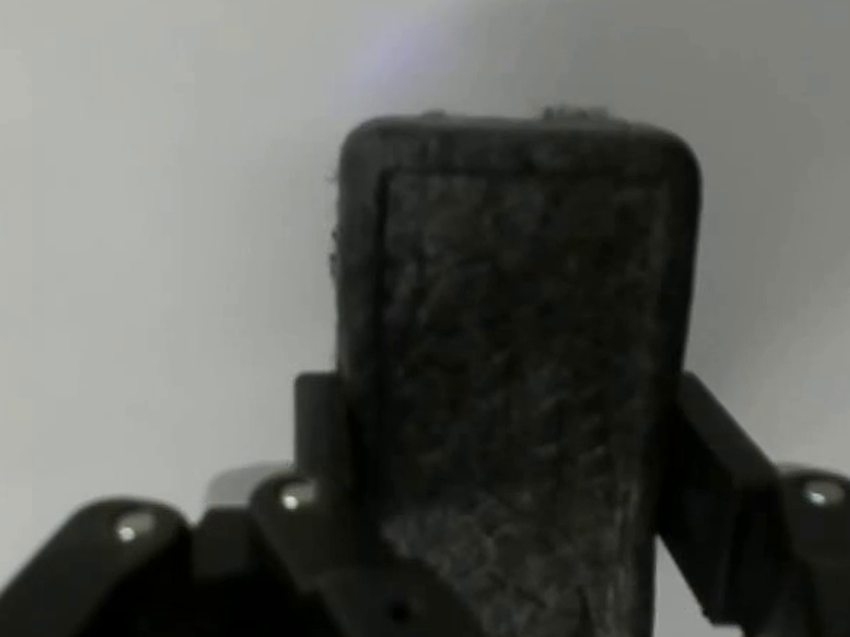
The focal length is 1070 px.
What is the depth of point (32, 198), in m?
0.246
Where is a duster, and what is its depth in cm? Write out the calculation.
Pixel: (523, 301)
Endpoints: (339, 372), (668, 399)
Span in the image = sqrt((668 - 339)**2 + (399 - 372)**2) = 330 px
Real span ~ 4.6 cm
Depth = focal length * real span / span in the image = 1070 * 4.6 / 330 = 14.9 cm
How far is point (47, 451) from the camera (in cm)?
25.6
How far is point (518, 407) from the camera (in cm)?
14.8
